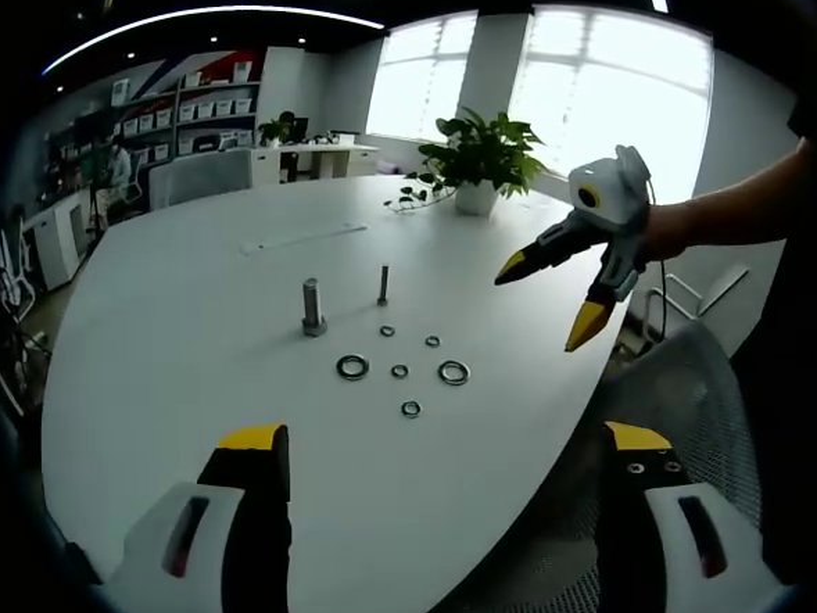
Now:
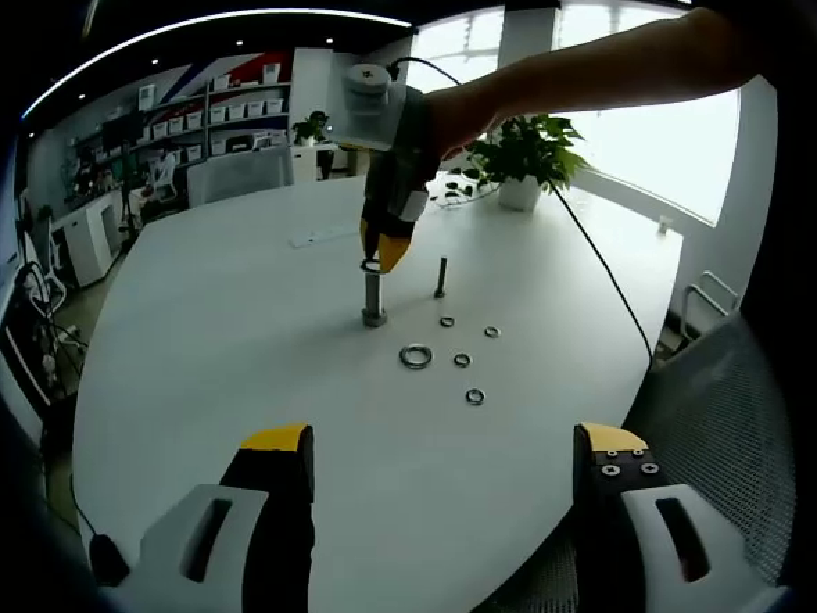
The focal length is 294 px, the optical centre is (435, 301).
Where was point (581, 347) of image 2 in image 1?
[529, 355]
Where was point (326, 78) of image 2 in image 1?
[295, 78]
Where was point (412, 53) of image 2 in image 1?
[382, 55]
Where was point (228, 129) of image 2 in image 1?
[196, 128]
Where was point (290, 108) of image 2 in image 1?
[258, 109]
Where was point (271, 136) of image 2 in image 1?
[237, 137]
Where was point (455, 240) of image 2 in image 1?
[407, 246]
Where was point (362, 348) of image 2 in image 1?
[302, 359]
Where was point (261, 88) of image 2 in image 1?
[231, 86]
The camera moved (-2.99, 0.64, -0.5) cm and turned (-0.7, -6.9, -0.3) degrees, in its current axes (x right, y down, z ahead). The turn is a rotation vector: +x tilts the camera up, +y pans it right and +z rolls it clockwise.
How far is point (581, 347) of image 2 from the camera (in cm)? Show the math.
Same point in image 1: (529, 355)
Lens distortion: too large to triangulate
Estimated depth ≈ 35.6 cm
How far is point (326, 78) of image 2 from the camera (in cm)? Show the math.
Same point in image 1: (295, 78)
Lens distortion: too large to triangulate
Estimated depth ≈ 398.6 cm
